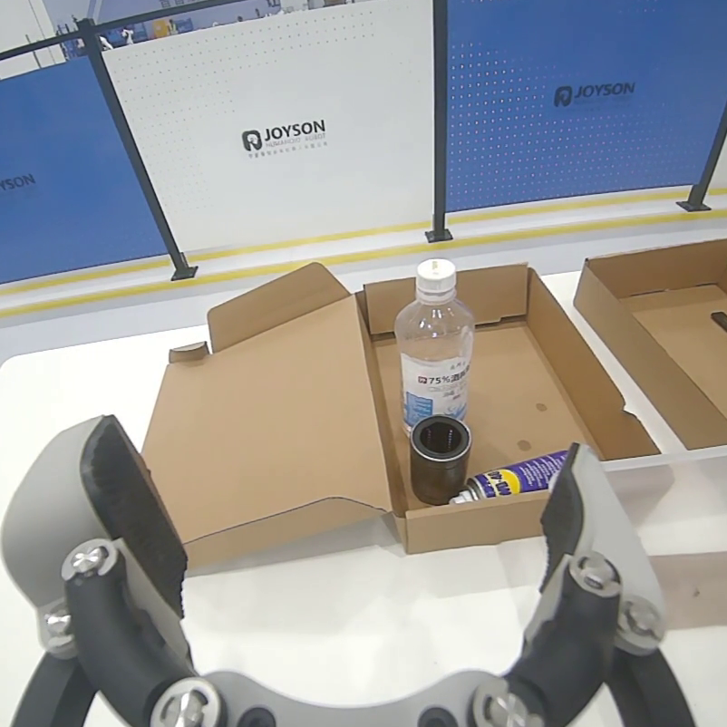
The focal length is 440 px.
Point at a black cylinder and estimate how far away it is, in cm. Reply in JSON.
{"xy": [441, 441], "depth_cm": 37.9}
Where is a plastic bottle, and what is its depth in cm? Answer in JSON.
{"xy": [433, 328], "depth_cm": 34.4}
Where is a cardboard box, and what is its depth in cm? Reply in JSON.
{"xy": [276, 438], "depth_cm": 42.0}
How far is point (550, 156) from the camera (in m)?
2.168
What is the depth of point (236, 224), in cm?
235.0
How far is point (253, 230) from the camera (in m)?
2.385
